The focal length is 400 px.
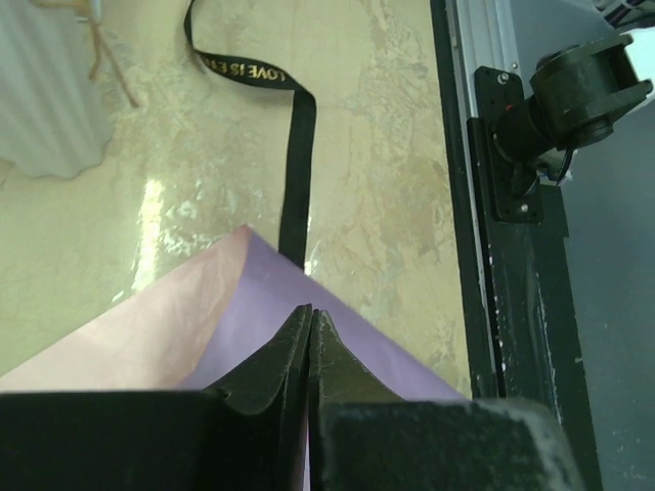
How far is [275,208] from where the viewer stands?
0.37 m

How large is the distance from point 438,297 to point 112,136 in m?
0.34

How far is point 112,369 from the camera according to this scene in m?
0.29

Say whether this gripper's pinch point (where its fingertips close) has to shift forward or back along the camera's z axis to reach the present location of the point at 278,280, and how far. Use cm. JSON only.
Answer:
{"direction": "forward", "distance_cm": 20.6}

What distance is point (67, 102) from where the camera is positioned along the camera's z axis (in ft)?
0.78

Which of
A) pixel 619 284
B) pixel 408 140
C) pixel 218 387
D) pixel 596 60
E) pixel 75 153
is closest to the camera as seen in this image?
pixel 218 387

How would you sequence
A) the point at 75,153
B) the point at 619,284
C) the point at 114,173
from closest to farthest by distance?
the point at 75,153 < the point at 114,173 < the point at 619,284

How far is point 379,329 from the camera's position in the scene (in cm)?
37.8

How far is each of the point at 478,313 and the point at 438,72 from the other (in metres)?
0.29

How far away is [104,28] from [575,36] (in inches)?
24.90

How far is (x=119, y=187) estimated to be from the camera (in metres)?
0.33

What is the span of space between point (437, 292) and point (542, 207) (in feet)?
0.61

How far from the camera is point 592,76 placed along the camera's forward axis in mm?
347

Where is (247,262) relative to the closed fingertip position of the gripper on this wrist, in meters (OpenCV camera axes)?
(-0.068, -0.013, 0.200)

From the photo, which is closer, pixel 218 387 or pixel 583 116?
pixel 218 387

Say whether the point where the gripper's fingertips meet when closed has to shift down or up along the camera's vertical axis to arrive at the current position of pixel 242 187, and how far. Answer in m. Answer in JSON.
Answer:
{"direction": "up", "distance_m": 0.080}

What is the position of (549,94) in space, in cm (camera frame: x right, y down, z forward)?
(20.2, -14.5, 37.1)

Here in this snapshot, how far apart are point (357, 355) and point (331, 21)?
0.36 meters

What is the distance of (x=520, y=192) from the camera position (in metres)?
0.46

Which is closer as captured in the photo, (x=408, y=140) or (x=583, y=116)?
(x=583, y=116)

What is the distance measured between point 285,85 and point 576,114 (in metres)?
0.27

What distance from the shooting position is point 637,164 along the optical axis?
1.875 feet

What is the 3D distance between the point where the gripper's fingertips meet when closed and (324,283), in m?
0.22

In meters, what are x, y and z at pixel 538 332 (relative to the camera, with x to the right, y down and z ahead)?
(0.227, 0.093, 0.439)

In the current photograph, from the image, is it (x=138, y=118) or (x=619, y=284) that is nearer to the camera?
(x=138, y=118)

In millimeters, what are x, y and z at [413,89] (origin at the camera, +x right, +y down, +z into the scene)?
(93, -185, 461)

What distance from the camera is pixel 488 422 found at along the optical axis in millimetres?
32
